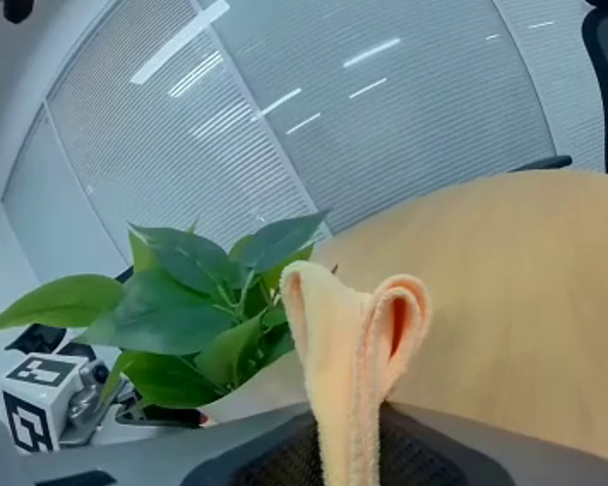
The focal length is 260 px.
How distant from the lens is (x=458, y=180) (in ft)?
3.088

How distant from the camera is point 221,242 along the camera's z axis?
1222 mm

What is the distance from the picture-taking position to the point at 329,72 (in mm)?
941

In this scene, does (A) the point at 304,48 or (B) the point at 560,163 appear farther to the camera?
(A) the point at 304,48

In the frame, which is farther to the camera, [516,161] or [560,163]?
[516,161]

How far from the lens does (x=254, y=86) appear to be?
1.010 metres

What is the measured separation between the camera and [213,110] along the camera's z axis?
106.7cm

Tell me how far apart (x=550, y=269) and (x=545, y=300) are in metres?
0.052

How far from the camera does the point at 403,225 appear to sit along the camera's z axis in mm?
619

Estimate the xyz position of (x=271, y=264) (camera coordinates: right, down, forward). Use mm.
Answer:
(-23, 15, 184)

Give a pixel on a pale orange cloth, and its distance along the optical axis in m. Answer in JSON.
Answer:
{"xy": [350, 363], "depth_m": 0.080}

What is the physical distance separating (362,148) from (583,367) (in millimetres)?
1006

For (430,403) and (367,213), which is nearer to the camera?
(430,403)

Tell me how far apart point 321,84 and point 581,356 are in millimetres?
1116

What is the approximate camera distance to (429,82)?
2.846ft

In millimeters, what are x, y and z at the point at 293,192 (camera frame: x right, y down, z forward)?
(-45, -213, 1097)

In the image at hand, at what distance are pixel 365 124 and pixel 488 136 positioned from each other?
51.3cm

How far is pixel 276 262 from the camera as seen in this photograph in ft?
0.607
